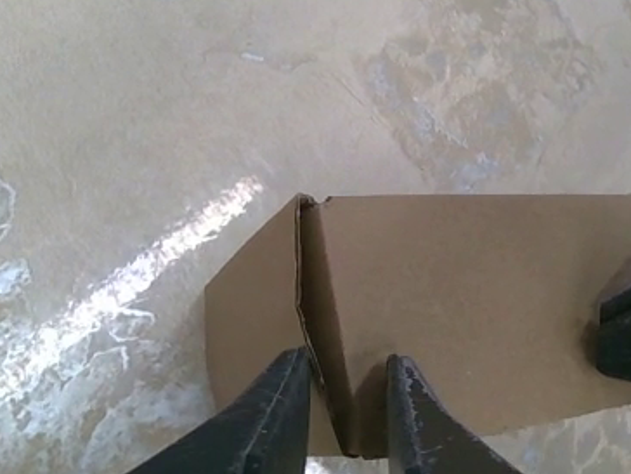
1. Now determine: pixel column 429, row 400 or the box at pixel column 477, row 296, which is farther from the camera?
The box at pixel column 477, row 296
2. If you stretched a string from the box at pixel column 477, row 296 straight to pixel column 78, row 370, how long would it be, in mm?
133 millimeters
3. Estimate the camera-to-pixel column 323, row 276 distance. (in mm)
155 millimeters
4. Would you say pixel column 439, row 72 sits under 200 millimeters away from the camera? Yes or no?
No
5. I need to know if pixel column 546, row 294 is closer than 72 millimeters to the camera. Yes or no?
No
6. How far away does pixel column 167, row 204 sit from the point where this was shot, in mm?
250 millimeters
